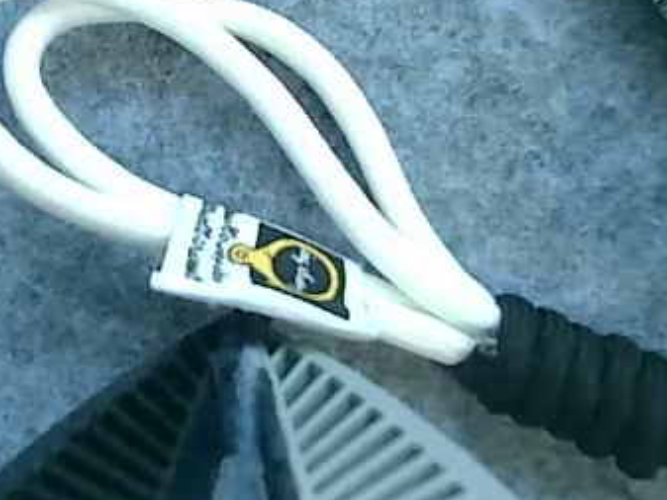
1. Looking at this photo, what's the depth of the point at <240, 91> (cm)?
14.4 cm.
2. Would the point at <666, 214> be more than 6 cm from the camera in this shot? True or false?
True.
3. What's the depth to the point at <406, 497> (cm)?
9.8 cm.
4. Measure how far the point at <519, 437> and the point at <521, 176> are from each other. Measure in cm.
4.2 cm.
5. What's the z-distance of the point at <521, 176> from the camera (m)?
0.147 m.
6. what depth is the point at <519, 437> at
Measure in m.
0.147 m.
